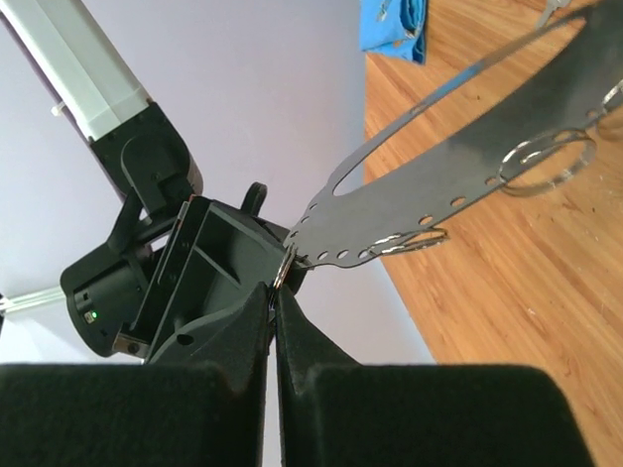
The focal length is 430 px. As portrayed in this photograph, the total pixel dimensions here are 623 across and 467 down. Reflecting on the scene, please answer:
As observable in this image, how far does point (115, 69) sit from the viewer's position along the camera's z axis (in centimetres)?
30.2

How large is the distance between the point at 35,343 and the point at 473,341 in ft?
3.125

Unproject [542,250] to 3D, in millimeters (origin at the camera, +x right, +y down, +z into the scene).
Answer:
(237, 18, 460)

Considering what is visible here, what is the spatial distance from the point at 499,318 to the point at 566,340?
0.120m

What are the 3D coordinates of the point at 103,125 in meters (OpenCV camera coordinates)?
(-0.146, -0.076, 0.289)

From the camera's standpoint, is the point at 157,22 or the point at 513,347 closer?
the point at 513,347

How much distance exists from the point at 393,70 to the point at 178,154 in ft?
1.677

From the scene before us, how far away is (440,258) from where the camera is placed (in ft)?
2.291

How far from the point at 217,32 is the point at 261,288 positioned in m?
0.729

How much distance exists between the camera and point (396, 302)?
978 millimetres

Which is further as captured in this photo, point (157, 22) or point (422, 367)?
point (157, 22)

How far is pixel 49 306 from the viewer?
101.0 centimetres

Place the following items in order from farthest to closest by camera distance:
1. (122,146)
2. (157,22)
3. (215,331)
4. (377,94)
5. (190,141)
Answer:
1. (190,141)
2. (377,94)
3. (157,22)
4. (122,146)
5. (215,331)

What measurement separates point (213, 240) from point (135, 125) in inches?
5.46

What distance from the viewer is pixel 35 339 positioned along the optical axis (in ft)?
3.168

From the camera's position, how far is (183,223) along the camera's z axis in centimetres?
20.9

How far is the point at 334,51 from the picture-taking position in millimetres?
826

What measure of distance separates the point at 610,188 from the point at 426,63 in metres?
0.315

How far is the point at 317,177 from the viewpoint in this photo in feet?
3.391

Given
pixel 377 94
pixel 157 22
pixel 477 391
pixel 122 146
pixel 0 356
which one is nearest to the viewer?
pixel 477 391

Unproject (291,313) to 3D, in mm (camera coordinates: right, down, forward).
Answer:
(-6, 21, 112)

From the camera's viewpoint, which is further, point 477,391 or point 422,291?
point 422,291

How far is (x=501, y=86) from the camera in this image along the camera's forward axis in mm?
455
